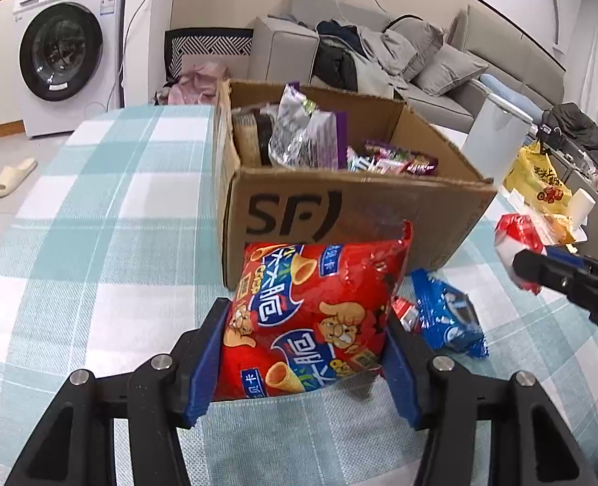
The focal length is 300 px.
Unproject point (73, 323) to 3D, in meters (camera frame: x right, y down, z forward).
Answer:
(-0.174, 0.065, 0.173)

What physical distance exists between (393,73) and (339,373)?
164.9cm

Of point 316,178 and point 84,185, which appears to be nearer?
point 316,178

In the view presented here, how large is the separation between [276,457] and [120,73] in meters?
1.607

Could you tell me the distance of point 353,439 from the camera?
16.3 centimetres

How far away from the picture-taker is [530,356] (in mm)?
219

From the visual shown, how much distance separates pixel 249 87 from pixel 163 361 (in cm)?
27.4

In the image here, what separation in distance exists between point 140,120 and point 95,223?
253 millimetres

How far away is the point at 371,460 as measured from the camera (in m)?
0.153

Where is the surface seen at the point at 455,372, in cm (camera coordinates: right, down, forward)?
(4.3, 3.7, 6.8)

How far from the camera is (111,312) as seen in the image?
19.0 centimetres

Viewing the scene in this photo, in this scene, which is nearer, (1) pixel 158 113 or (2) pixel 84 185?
(2) pixel 84 185

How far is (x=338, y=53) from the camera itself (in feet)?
3.529

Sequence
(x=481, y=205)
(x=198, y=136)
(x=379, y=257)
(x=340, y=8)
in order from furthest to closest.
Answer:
(x=340, y=8) → (x=198, y=136) → (x=481, y=205) → (x=379, y=257)

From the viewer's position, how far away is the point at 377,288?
90 mm

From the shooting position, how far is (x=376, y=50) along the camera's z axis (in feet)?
4.177

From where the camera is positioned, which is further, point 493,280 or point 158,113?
point 158,113

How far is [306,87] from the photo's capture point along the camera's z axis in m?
0.282

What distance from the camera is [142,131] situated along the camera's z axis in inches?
15.01

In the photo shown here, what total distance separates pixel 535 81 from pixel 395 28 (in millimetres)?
2254

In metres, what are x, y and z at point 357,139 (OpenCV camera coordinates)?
(0.071, -0.125, 0.337)

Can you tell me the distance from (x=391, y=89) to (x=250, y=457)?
143.5cm

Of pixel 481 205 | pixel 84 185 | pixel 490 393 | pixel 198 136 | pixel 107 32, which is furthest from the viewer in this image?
pixel 107 32
